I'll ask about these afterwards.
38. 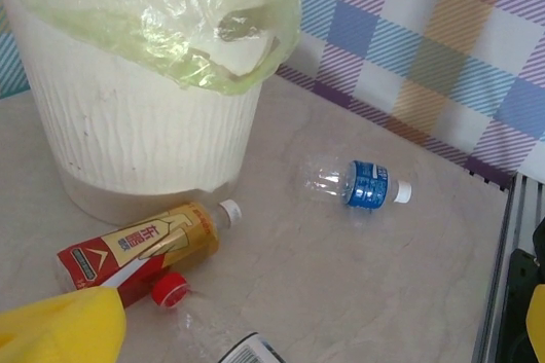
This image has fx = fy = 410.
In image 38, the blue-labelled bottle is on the right.
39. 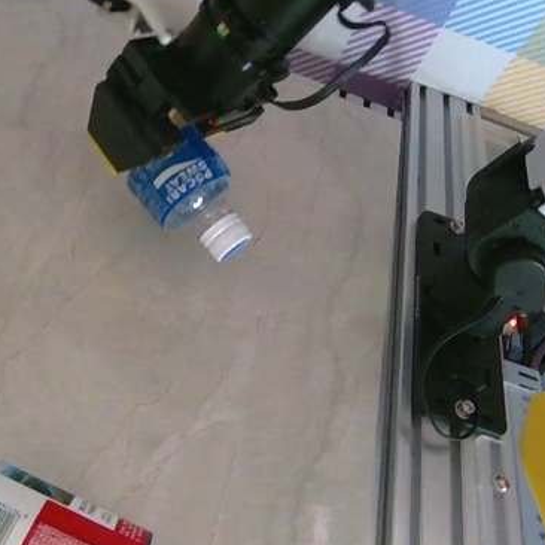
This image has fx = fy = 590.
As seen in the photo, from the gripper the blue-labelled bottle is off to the left.
